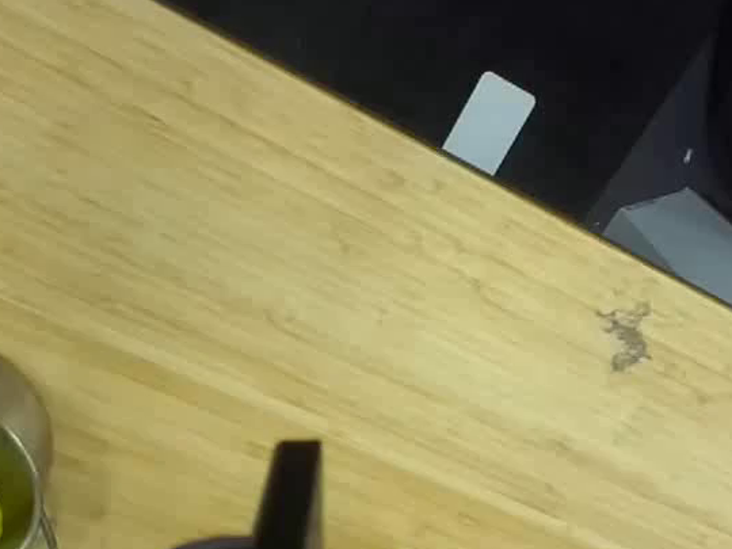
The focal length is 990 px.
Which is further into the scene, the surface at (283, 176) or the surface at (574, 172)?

surface at (574, 172)

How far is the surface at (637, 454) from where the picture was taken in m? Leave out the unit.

0.53

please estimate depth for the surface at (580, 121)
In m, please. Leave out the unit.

1.39

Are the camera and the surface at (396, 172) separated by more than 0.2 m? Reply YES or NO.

YES.

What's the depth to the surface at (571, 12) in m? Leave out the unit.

1.33

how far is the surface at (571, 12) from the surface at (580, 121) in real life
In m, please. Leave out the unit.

0.15

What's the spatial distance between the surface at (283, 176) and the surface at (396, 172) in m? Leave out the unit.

0.05

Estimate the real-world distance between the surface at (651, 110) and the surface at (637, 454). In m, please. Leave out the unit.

0.95

